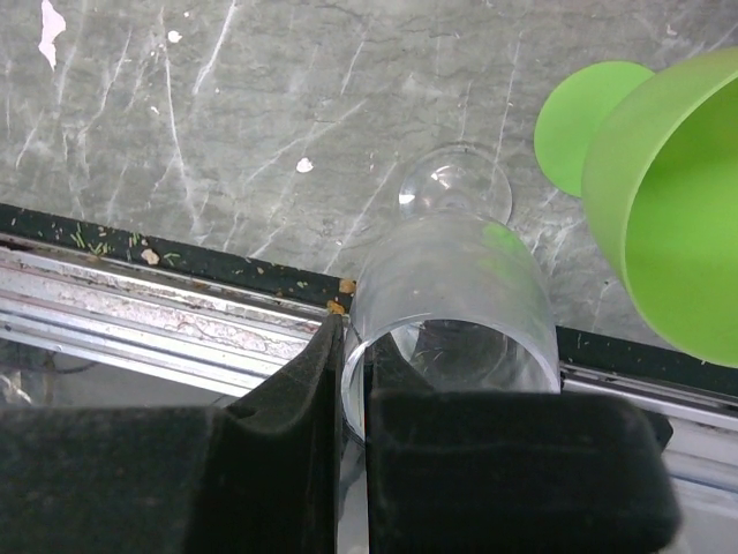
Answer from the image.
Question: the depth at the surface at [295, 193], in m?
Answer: 0.297 m.

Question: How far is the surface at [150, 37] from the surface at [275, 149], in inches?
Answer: 3.8 in.

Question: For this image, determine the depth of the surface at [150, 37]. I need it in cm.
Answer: 27.0 cm.

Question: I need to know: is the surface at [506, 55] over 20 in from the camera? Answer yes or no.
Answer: No.

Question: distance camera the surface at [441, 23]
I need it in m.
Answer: 0.244 m.

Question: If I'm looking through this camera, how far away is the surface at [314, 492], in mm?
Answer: 64 mm.

